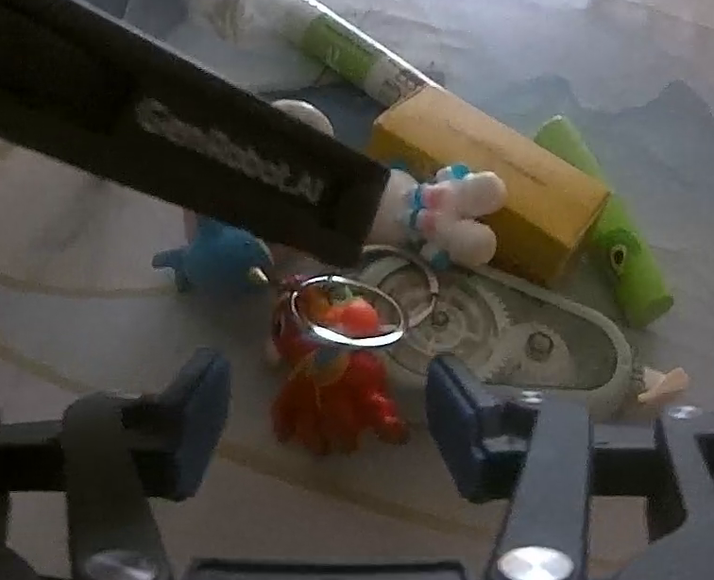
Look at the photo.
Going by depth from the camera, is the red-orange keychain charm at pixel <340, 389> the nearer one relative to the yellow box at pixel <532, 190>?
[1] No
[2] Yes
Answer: [2] Yes
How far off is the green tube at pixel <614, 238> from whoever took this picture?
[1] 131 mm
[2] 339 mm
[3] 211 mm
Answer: [3] 211 mm
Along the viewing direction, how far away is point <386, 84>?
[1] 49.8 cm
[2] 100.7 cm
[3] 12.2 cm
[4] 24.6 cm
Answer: [4] 24.6 cm
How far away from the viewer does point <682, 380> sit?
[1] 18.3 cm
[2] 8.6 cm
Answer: [1] 18.3 cm
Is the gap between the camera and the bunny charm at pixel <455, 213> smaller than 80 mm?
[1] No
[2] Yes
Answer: [1] No
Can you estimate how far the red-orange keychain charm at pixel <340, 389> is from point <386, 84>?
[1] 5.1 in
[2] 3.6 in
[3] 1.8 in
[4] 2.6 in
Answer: [1] 5.1 in
